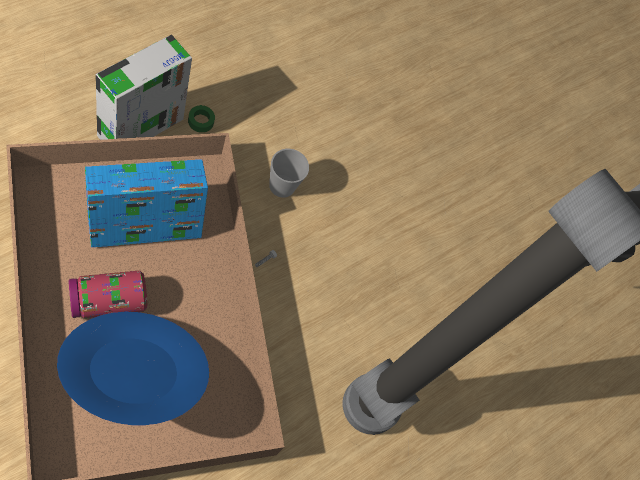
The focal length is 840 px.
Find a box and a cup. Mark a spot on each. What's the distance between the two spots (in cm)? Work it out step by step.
Box: pixel (145, 202), depth ≈ 143.5 cm
Cup: pixel (287, 170), depth ≈ 165.9 cm
Offset across the image ≈ 24.5 cm
Depth offset = 165.9 - 143.5 = 22.4 cm
Straight-line distance = √(offset across the image² + depth offset²) = √(24.5² + 22.4²) = 33.2 cm
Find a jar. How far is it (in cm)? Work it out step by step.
Pixel: (107, 294)
Opposite edges: (70, 298), (145, 291)
Apparent size = √((145 - 70)² + (298 - 291)²) = 75 px
Physical size ≈ 12.5 cm
Depth = focal length × physical size / apparent size = 840 × 12.5 / 75 = 140.0 cm
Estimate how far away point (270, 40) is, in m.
1.81
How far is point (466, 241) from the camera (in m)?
1.71
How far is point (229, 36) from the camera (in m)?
1.79
